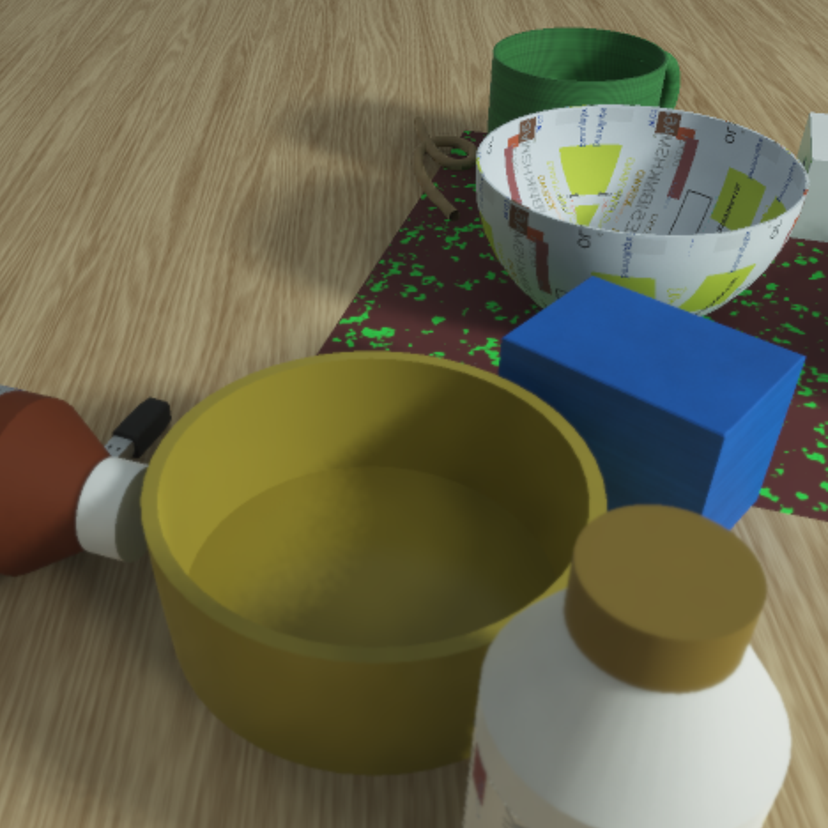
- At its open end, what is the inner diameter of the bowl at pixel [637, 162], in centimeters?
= 13
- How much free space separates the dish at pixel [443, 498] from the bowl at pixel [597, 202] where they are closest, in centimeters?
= 8
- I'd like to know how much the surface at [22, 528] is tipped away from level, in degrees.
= 79
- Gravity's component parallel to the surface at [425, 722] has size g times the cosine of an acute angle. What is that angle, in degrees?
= 3
